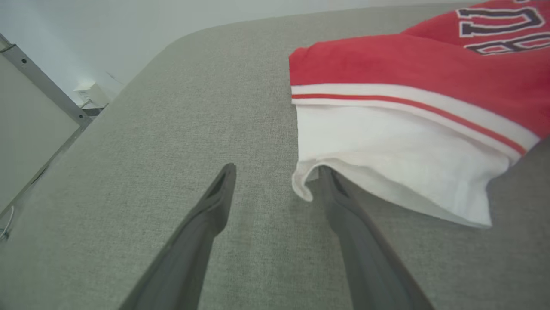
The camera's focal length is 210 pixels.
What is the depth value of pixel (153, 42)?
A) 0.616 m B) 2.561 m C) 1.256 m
A
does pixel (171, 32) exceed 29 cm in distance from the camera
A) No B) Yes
B
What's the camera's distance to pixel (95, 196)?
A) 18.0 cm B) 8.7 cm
A
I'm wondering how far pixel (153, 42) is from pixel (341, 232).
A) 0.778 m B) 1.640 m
A
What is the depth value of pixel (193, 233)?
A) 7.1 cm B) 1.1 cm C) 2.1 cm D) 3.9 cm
A
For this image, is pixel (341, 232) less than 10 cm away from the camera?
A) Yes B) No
A
